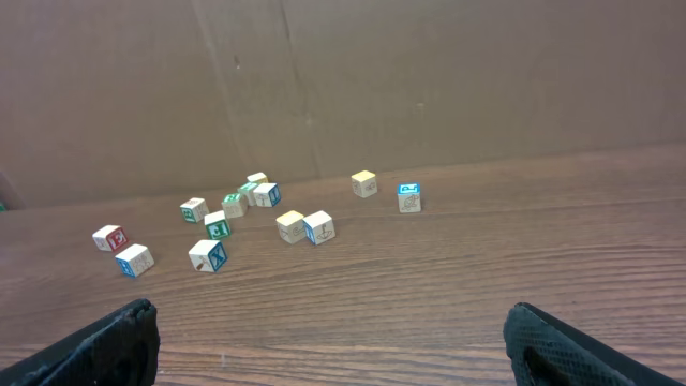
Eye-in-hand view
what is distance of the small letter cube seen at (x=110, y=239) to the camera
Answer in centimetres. About 53.5 centimetres
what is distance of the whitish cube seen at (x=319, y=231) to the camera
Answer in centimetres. About 45.2 centimetres
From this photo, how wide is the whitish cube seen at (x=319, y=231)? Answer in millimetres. About 38 millimetres
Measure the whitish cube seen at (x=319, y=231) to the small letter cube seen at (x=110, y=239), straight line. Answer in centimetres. About 34.0 centimetres
